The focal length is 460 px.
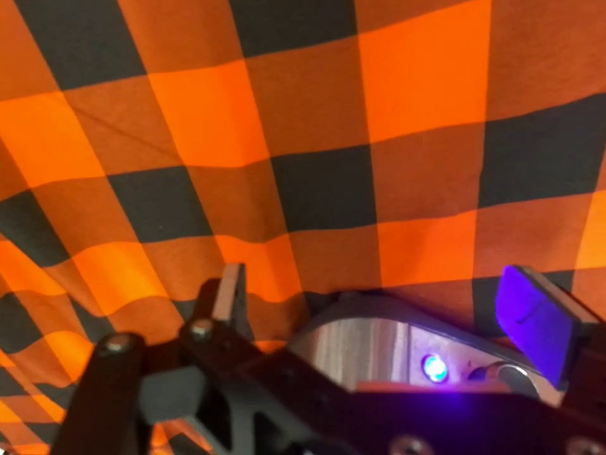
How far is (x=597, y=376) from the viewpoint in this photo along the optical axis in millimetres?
95

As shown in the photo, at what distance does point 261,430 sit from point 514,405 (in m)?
0.052

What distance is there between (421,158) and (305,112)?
0.045m

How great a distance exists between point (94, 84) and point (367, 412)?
0.152 m

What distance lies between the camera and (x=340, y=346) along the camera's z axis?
0.657ft

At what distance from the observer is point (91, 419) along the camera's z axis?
8.5 cm

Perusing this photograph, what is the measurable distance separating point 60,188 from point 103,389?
0.465 feet

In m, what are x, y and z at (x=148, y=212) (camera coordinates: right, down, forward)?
(-0.070, -0.007, 0.207)

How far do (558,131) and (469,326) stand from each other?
3.93 inches

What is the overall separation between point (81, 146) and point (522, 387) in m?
0.208

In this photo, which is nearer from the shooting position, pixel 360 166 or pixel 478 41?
pixel 478 41

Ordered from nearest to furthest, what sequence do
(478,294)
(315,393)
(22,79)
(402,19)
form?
(315,393) < (402,19) < (22,79) < (478,294)

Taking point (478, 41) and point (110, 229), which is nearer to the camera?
point (478, 41)

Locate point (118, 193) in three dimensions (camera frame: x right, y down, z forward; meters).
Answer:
(-0.082, -0.015, 0.202)

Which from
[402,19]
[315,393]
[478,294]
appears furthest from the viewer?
[478,294]

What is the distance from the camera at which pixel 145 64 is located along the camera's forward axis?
0.532 ft

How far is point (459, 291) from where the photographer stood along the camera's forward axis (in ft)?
0.675

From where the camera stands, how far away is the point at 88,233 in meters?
0.220

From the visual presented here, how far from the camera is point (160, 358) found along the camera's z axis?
0.110 meters

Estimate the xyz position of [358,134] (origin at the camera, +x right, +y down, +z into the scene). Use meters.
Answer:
(0.020, -0.033, 0.166)

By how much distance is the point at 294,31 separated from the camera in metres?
0.147

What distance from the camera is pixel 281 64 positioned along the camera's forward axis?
15.5 cm

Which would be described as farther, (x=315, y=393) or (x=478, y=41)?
(x=478, y=41)
